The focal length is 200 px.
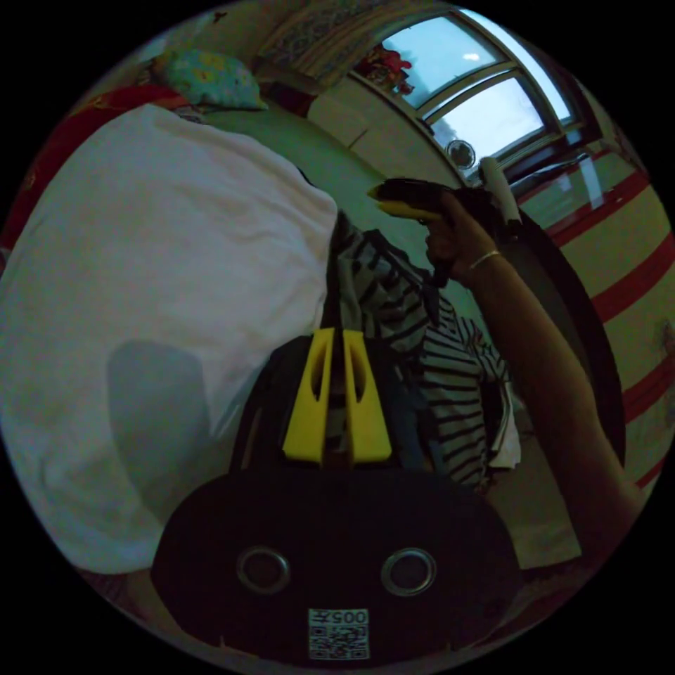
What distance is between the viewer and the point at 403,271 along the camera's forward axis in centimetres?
59.3

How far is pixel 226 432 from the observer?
152 millimetres

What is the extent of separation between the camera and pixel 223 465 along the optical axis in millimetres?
144

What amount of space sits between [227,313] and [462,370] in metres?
0.757

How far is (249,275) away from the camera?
7.26 inches

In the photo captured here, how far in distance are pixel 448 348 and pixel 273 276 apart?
2.109 ft

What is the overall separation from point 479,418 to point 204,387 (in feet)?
2.876

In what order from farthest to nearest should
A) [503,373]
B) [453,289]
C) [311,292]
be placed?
[453,289] → [503,373] → [311,292]

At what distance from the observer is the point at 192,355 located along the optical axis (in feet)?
0.441

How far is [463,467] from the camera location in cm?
50.1

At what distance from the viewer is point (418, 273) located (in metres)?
0.700

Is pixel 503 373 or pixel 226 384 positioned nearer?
pixel 226 384

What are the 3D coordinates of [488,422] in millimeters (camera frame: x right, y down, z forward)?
(683, 365, 735)

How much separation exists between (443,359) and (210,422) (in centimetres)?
64.7

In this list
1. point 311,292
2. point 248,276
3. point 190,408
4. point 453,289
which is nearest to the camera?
point 190,408

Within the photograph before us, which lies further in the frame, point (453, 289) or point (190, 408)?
point (453, 289)

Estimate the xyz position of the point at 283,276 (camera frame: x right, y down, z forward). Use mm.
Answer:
(-71, -82, 224)

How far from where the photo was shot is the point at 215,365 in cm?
15.0

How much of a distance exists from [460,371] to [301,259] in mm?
667

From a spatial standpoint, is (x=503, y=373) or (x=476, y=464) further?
(x=503, y=373)

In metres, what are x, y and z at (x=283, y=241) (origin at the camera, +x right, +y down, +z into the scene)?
(-0.076, -0.133, 0.228)

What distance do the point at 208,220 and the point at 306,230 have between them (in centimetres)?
15.6

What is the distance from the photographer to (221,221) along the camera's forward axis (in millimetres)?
159
